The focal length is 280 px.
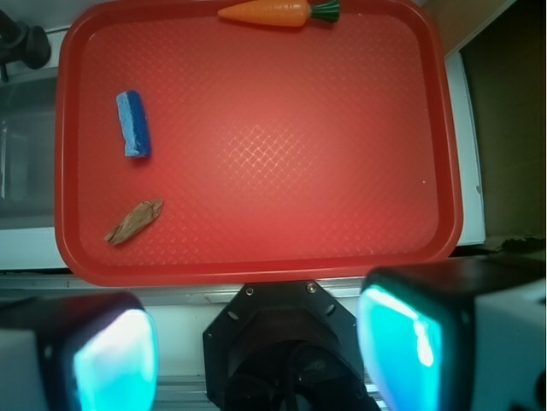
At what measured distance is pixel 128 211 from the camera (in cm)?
28.6

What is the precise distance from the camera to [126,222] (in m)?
0.28

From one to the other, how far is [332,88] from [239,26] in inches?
4.85

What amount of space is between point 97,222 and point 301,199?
0.21 metres

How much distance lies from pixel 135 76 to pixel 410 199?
0.32 meters

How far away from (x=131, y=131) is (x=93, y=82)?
0.271 ft

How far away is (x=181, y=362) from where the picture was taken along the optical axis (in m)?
0.28

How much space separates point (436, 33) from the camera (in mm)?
289

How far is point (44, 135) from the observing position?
11.63 inches

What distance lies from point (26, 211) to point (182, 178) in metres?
0.18

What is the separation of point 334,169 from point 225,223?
126mm

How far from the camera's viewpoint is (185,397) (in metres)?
0.28

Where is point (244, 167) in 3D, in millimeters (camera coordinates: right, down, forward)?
(-16, -43, 291)

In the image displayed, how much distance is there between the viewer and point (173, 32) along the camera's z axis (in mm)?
300

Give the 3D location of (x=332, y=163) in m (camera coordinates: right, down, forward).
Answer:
(0.076, -0.048, 0.293)

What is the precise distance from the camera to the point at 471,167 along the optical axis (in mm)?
300

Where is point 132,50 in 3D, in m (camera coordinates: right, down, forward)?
(-0.140, -0.174, 0.298)

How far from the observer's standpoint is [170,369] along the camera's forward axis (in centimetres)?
28.0
